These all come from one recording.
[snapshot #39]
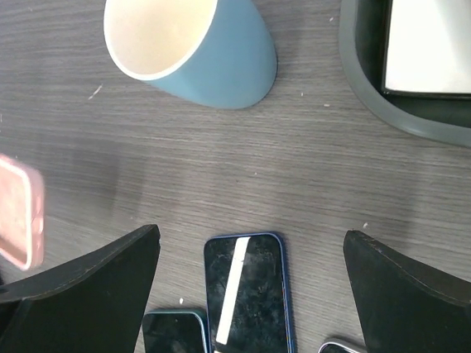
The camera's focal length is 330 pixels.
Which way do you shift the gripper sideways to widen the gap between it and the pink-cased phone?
right
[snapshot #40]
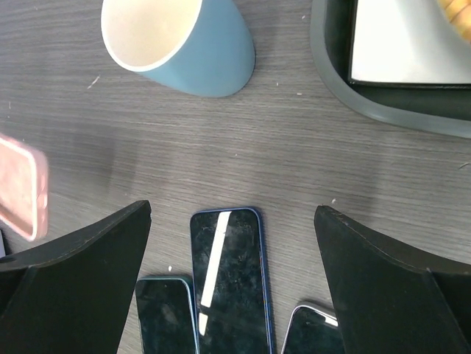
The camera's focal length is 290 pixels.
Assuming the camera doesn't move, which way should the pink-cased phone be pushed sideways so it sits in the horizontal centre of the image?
right
